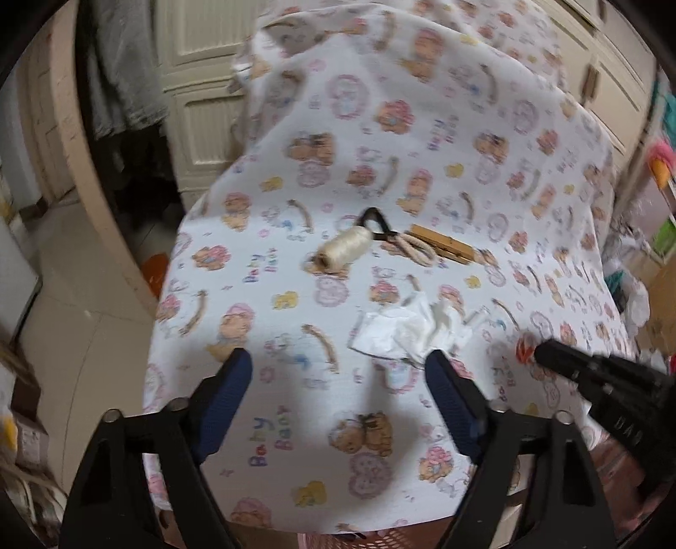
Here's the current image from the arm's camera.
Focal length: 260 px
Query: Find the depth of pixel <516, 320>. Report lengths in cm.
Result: 19.4 centimeters
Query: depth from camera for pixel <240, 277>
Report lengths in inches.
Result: 7.6 inches
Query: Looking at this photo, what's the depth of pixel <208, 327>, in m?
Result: 0.161 meters
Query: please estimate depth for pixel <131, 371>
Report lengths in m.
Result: 0.489 meters
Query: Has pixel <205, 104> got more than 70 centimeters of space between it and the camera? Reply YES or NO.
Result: NO
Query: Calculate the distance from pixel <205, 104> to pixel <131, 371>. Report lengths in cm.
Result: 64.9 centimeters
